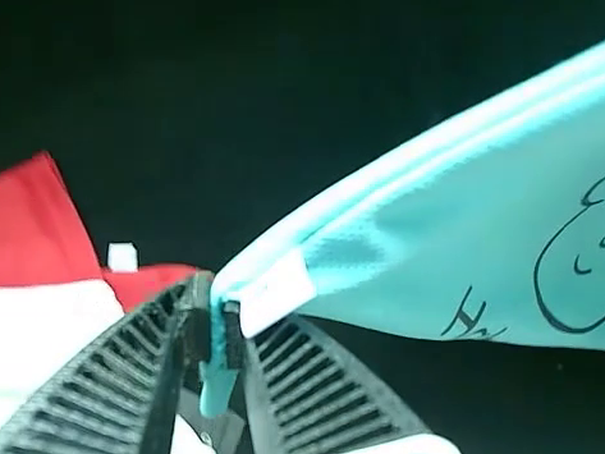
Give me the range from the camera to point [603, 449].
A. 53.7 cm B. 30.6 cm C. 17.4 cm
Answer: B
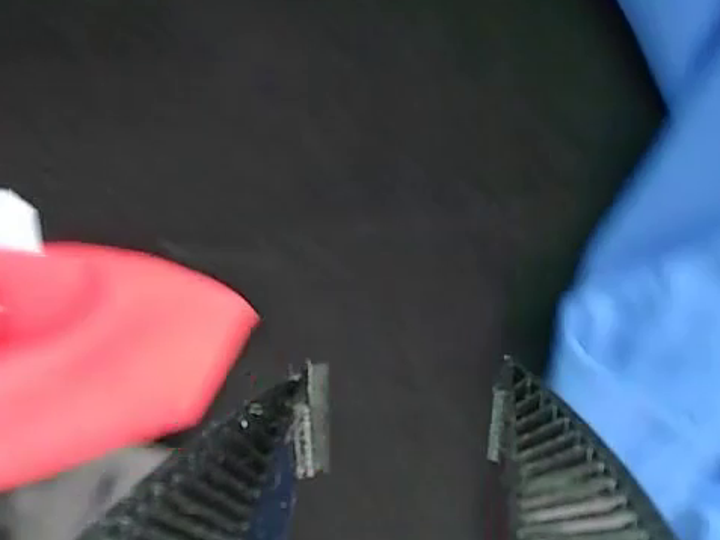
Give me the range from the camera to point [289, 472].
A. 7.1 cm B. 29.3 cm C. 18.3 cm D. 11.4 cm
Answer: D
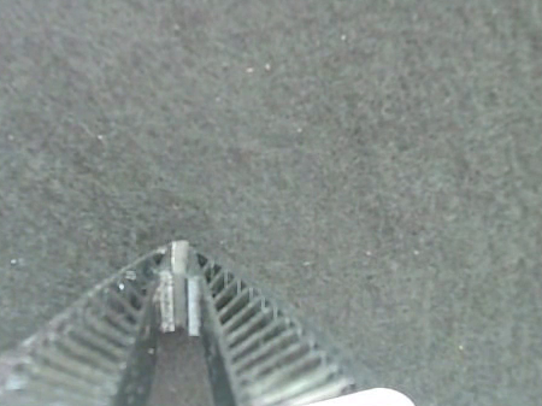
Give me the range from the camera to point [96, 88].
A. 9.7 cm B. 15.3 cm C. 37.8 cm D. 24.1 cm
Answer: B
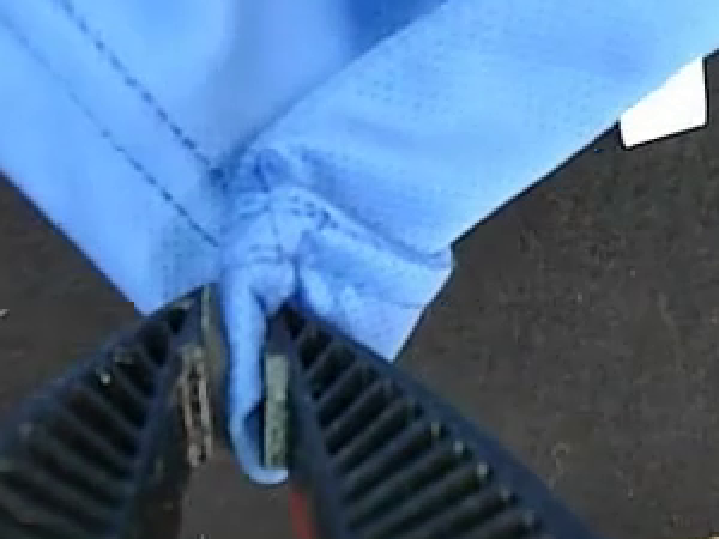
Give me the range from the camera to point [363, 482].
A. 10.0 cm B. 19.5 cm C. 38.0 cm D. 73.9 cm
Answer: A
